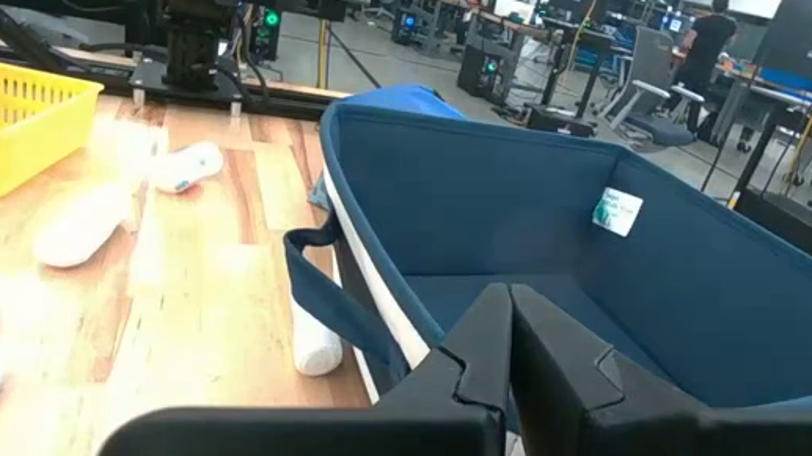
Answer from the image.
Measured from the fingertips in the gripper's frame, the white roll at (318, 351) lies 9.6 cm left, 12.1 cm down and 15.0 cm forward.
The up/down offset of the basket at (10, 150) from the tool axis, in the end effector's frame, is 2.5 cm down.
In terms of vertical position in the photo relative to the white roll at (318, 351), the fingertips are further up.
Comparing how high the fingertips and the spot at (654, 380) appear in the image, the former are higher.
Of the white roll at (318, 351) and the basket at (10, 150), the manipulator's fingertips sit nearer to the white roll.
